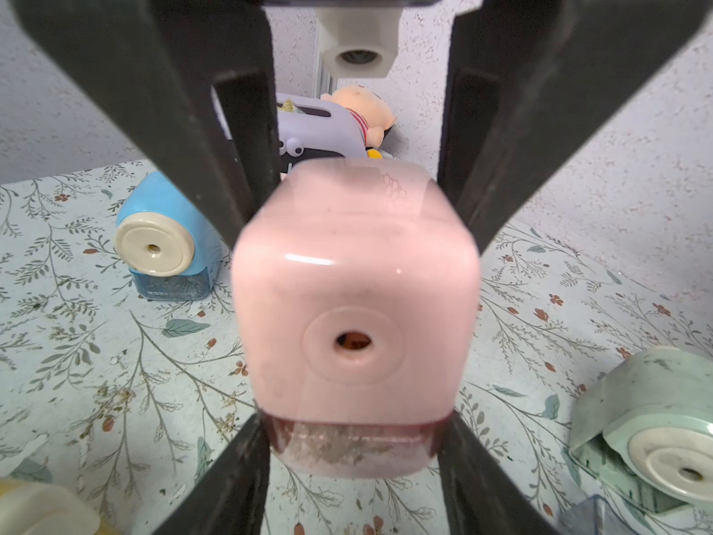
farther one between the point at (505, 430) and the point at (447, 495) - The point at (505, 430)
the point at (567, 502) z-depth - 200 mm
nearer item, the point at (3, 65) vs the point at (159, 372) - The point at (159, 372)
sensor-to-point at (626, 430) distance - 179 mm
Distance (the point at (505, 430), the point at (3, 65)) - 606 mm
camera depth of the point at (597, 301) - 362 mm
